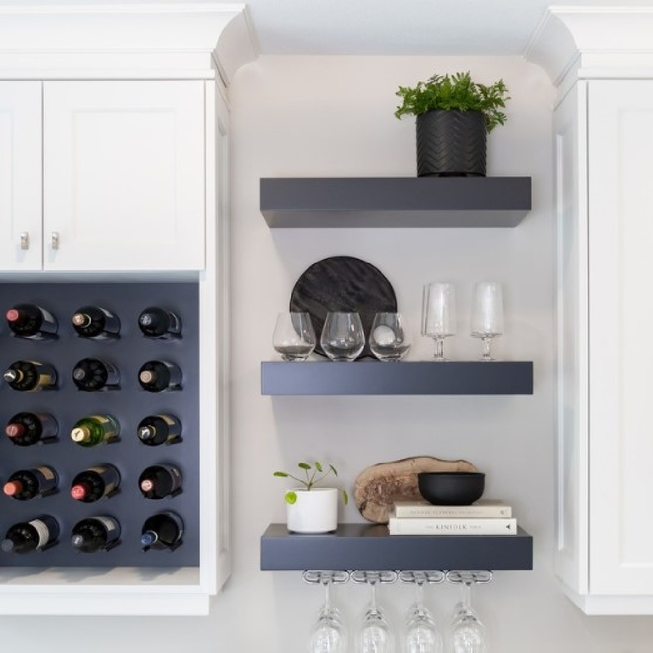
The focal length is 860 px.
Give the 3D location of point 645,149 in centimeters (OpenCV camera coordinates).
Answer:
(76, -43, 205)

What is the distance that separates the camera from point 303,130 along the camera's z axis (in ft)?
7.79

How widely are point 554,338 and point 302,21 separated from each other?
3.49 ft

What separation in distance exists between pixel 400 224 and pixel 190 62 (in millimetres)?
681

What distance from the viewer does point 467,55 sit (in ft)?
7.78

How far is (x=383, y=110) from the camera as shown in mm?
2379

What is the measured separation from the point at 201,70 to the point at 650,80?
1.09 metres

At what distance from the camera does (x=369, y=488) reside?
2.30 metres

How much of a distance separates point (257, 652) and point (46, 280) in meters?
1.15

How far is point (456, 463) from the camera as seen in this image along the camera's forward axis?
232 centimetres

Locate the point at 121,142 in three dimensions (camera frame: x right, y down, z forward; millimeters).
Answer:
(-491, -440, 2057)

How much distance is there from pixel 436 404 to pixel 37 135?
1.24m

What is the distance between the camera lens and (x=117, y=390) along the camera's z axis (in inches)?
91.0

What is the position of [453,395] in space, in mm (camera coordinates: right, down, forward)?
(339, 185, 2295)

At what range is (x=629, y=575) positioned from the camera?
6.66ft

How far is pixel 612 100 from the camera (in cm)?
206

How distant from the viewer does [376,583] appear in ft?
7.30

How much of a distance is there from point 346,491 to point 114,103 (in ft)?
3.83
